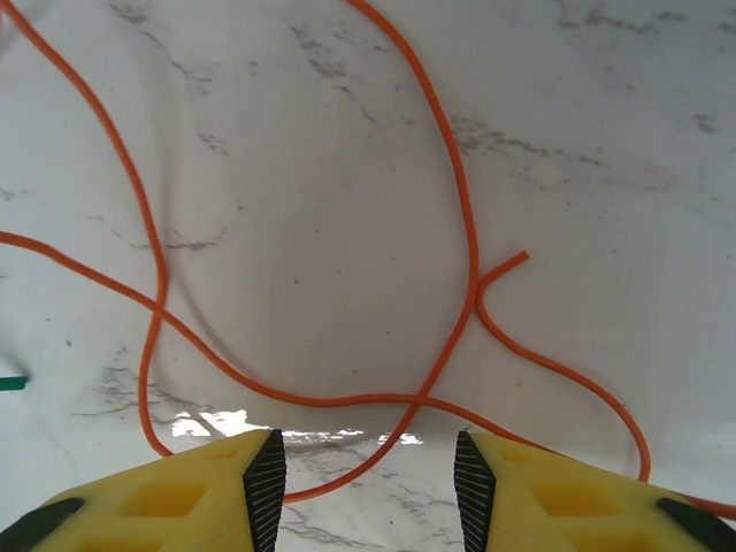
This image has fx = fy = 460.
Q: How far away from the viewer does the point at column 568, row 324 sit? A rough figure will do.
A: 9 centimetres.
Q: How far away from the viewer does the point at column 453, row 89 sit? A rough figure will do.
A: 9 centimetres.
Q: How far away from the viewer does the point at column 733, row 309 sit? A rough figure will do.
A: 9 centimetres.
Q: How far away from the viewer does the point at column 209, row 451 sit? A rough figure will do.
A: 8 centimetres.
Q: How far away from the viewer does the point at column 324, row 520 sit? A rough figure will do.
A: 11 centimetres.
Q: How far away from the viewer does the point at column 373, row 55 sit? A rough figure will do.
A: 9 centimetres.
